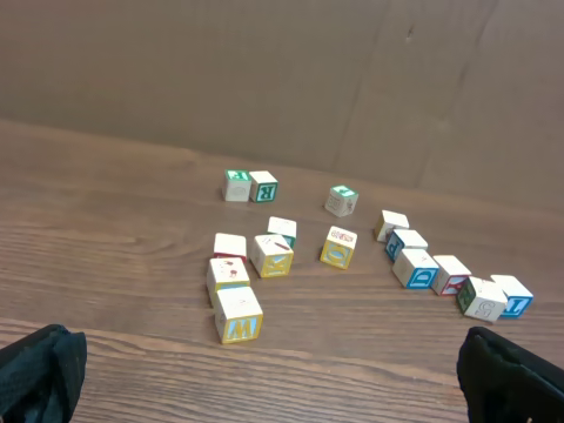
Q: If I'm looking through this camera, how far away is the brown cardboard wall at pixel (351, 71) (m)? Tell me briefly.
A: The brown cardboard wall at pixel (351, 71) is at a depth of 0.566 m.
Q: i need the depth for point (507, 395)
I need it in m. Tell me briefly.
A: The distance from the camera to point (507, 395) is 0.079 m.
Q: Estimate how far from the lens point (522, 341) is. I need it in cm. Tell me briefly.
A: Seen from the camera, point (522, 341) lies at a depth of 37.6 cm.
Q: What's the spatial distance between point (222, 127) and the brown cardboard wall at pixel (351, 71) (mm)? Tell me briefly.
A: Point (222, 127) and the brown cardboard wall at pixel (351, 71) are 213 mm apart.
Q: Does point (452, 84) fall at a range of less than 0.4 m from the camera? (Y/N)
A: N.
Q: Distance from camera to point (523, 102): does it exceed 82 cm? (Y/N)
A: N.
